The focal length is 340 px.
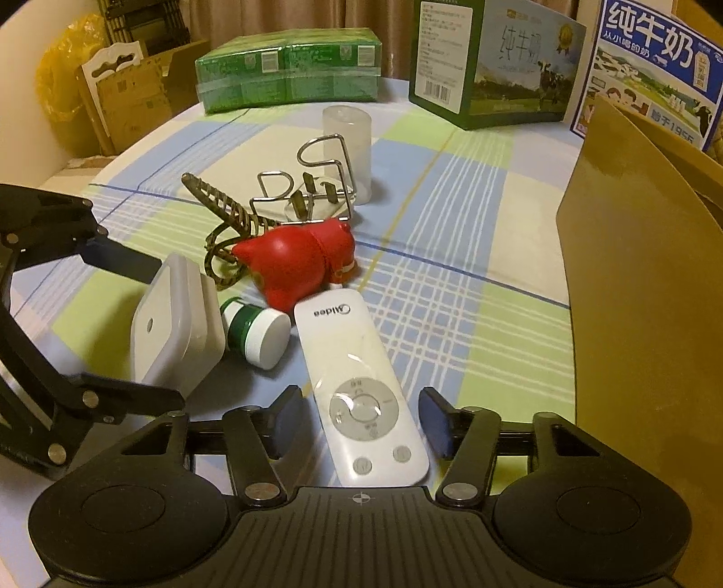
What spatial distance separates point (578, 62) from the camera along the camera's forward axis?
0.36 m

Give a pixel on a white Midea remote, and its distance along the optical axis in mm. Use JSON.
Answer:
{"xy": [362, 389], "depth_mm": 158}

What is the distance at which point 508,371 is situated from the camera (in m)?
0.18

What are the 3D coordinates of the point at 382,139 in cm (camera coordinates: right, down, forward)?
(2.4, -19.7, 34.9)

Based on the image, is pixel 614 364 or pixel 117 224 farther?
pixel 117 224

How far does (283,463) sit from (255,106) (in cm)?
48.4

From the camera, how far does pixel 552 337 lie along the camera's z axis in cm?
19.5

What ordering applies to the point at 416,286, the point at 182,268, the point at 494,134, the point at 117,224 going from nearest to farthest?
the point at 182,268 < the point at 416,286 < the point at 117,224 < the point at 494,134

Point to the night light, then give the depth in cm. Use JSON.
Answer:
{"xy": [174, 330], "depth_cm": 12.9}

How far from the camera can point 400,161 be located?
0.32 metres

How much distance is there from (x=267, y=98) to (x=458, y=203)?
33.7cm

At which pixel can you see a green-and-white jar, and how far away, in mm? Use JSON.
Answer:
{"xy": [258, 333], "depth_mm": 160}

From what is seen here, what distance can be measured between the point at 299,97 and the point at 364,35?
0.16m

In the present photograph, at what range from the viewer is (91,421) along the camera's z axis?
9.3 cm

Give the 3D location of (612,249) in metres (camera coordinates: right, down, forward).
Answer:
(0.144, -0.037, 0.153)

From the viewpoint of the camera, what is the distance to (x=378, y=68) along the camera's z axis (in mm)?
380

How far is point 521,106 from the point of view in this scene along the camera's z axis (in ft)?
1.27

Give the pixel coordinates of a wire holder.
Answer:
(316, 181)

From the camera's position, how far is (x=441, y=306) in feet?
0.69

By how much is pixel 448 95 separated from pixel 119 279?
0.43 metres

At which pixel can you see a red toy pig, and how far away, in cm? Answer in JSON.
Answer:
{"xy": [298, 263], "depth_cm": 18.4}

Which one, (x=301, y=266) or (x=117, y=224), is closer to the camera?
(x=301, y=266)
